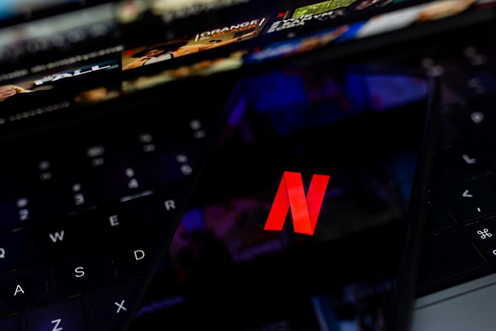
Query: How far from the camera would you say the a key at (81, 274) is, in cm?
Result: 17.5
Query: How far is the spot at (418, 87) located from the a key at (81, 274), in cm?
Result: 11.6
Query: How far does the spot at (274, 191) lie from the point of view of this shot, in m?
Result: 0.186
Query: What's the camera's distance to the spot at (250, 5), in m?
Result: 0.165
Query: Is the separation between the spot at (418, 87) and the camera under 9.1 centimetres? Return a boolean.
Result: False
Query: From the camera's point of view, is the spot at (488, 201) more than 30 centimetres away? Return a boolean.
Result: False
